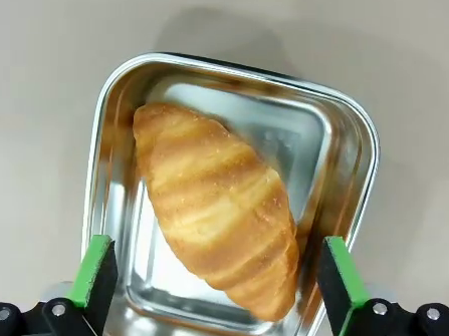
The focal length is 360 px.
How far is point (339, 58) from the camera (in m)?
0.193
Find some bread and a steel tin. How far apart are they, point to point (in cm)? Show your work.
Bread: pixel (219, 211), depth: about 16.8 cm
Steel tin: pixel (355, 150), depth: about 16.8 cm
Gap in the image plane: about 7.1 cm
Depth gap = 16.8 - 16.8 = 0.0 cm
Straight-line distance = sqrt(gap in the image plane^2 + depth gap^2) = sqrt(7.1^2 + 0.0^2) = 7.1 cm
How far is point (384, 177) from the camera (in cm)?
20.4
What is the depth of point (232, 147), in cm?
18.1
